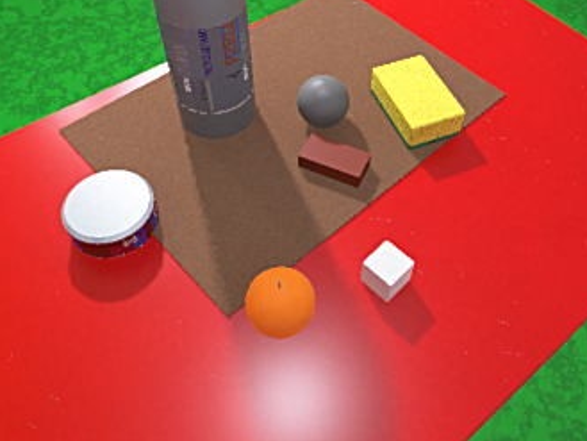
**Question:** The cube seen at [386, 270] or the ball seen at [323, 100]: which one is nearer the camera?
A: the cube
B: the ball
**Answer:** A

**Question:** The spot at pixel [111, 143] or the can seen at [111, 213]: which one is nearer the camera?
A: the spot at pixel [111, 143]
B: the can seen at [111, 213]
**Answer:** B

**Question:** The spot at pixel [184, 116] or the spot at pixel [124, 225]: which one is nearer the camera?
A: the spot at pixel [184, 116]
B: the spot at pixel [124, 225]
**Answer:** B

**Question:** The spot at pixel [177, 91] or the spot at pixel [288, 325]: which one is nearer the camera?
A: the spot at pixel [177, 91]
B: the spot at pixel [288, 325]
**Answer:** B

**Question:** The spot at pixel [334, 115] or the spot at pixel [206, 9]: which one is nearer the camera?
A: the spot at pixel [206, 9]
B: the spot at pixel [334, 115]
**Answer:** A

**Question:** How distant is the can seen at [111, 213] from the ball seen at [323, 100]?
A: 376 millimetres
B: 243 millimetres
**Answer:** B

